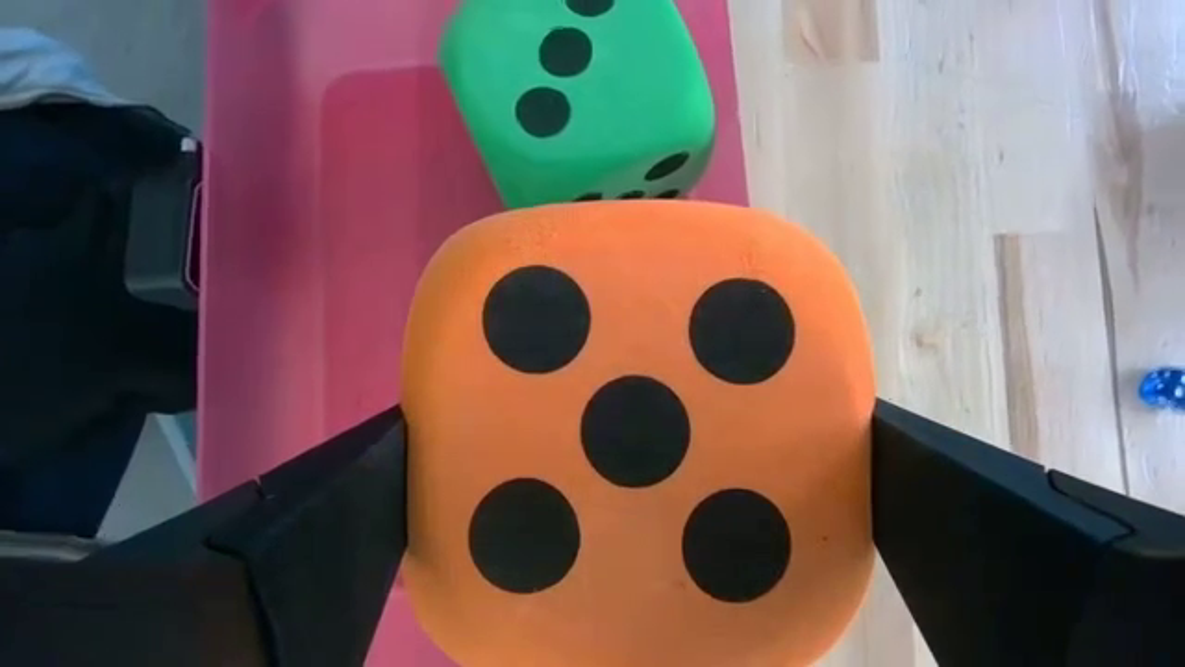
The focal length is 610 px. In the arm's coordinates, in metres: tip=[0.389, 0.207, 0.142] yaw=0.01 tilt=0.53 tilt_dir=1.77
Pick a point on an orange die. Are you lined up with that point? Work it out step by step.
Orange die: at (636, 430)
Going straight down, the gripper lands at: (647, 433)
Error right in the image ≈ -0.002 m
Error up in the image ≈ 0.000 m
Image right, in the arm's axes = (cos(yaw), sin(yaw)) = (cos(0.01), sin(0.01)) = (1.000, 0.010)
Image up, in the arm's axes = (-sin(yaw), cos(yaw)) = (-0.010, 1.000)
Move = error right · image right + error up · image up = -0.002 · (1.000, 0.010) + 0.000 · (-0.010, 1.000) = (-0.002, 0.000) m
Goal = tip + move = (0.389, 0.207) + (-0.002, 0.000) = (0.387, 0.207) m
Length of the move = √((-0.002)² + 0.000²) = 0.002 m
Lined up (within 0.02 m)? 0.002 < 0.02, so yes
